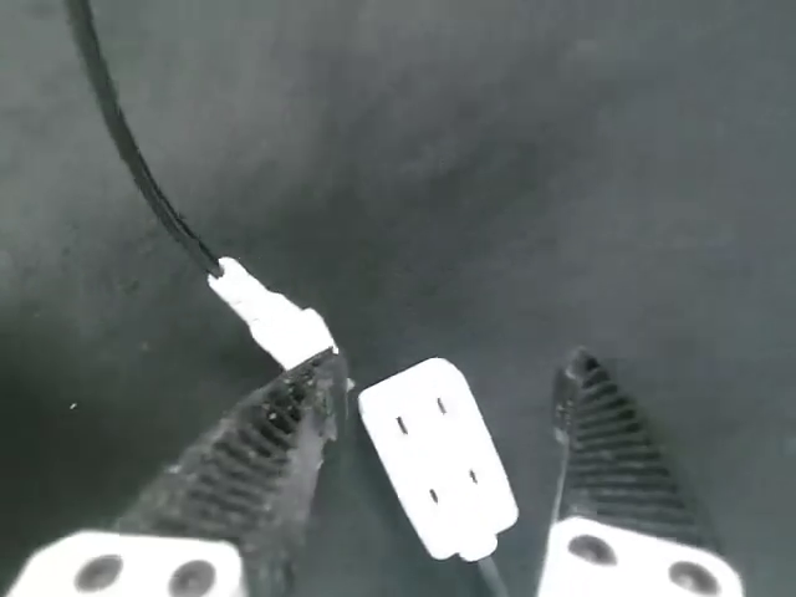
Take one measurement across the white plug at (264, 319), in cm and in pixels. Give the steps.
True span: about 1.5 cm
Endpoints: (251, 334), (286, 297)
Span in pixels = sqrt((286 - 251)^2 + (334 - 297)^2) = 51 px
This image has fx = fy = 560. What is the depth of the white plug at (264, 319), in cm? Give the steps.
Depth = focal length * true span / span in pixels = 560 * 1.5 / 51 = 16.5 cm
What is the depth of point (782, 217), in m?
0.190
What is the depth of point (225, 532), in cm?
8.0
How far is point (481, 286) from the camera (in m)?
0.177
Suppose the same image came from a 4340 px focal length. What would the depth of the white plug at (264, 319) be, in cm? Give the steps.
Depth = focal length * true span / span in pixels = 4340 * 1.5 / 51 = 127.6 cm
